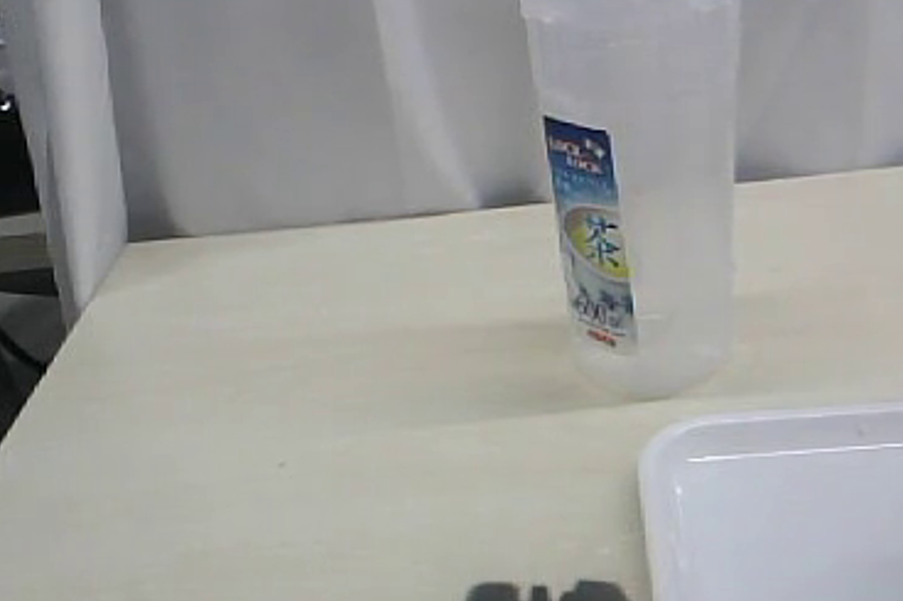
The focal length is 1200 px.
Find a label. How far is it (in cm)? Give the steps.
Pixel: (597, 263)
Endpoints: (573, 124), (610, 347)
Size in the image = sqrt((610 - 573)**2 + (347 - 124)**2) = 226 px
Real size ~ 9.3 cm
Distance = focal length * real size / size in the image = 1200 * 9.3 / 226 = 49.4 cm
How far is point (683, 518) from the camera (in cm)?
43.5
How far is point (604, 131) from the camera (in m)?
0.437
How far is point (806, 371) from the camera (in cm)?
51.1
